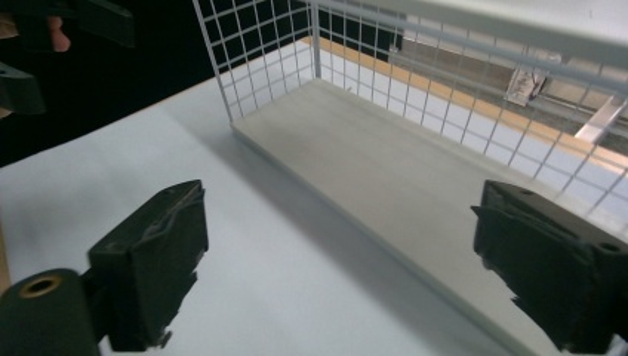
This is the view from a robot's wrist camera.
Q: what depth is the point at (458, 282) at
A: 24.1 cm
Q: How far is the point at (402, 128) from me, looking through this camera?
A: 37.2 cm
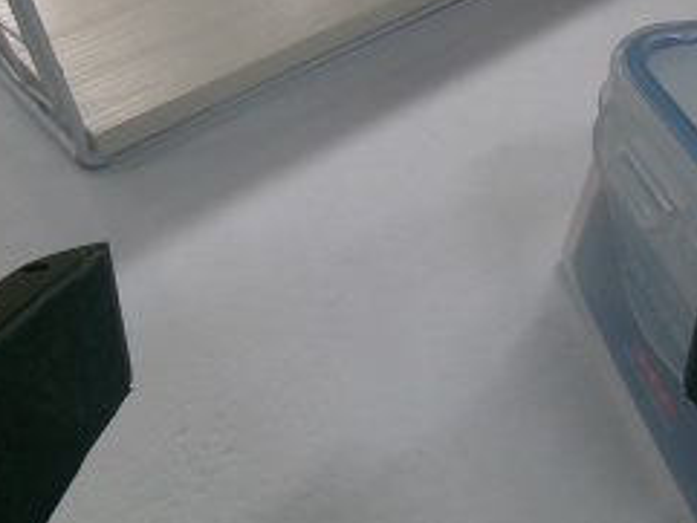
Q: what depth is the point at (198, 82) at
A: 22.0 cm
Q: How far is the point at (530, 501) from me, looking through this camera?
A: 13.8 cm
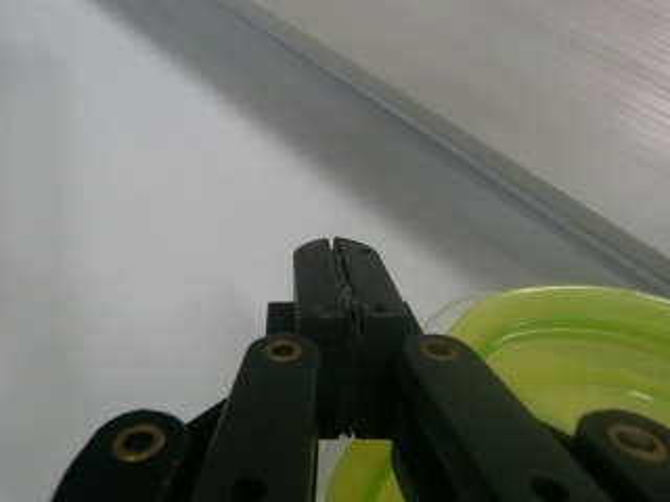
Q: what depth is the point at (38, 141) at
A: 19.1 cm
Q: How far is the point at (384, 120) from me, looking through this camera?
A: 19.4 cm
